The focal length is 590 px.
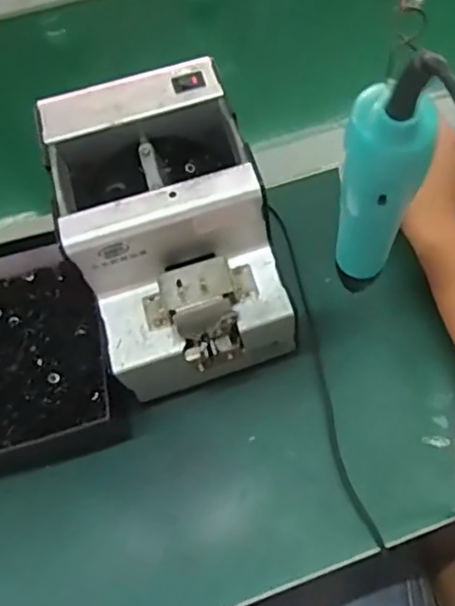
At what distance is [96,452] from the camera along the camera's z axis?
1.507ft

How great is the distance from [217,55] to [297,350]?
53.3 centimetres

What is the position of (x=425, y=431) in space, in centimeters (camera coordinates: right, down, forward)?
(14.5, 9.3, 43.4)

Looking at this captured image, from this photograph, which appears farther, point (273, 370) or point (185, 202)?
point (273, 370)

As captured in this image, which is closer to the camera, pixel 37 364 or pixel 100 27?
pixel 37 364

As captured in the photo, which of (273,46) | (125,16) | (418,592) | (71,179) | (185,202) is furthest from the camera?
(273,46)

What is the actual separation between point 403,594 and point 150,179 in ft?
1.399

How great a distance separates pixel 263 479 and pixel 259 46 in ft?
2.061

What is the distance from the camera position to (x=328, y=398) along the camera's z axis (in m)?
0.445

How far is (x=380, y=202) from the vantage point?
262mm

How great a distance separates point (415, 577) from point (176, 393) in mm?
297

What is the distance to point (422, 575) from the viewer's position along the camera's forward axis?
57.1 centimetres

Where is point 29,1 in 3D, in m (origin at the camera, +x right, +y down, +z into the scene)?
(-0.237, -0.361, 0.698)

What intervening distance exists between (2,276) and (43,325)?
0.066 metres

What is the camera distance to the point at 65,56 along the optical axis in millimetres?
796

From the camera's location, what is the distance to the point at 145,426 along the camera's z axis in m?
0.460

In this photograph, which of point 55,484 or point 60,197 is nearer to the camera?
point 60,197

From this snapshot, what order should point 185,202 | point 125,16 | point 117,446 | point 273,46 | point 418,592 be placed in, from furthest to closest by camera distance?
point 273,46 > point 125,16 > point 418,592 > point 117,446 > point 185,202

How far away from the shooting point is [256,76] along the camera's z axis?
861 mm

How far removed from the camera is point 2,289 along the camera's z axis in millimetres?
518

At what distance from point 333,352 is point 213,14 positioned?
53.6 cm

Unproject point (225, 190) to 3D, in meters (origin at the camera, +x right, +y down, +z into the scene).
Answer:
(-0.001, -0.068, 0.357)

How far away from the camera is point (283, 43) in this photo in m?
0.831
